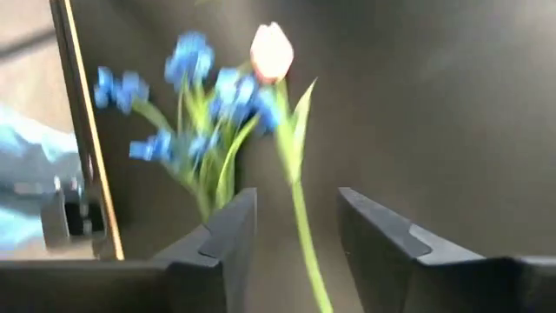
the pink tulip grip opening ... 0.04 metres
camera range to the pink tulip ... 0.28 metres
